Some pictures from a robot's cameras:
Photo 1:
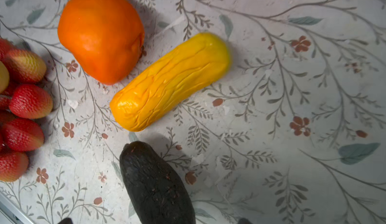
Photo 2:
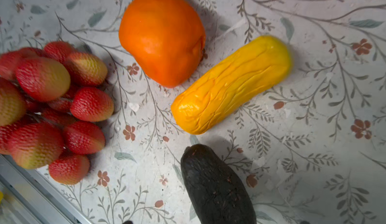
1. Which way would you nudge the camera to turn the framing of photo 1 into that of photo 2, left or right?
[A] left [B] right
A
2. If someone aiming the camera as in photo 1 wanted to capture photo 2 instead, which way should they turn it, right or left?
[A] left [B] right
A
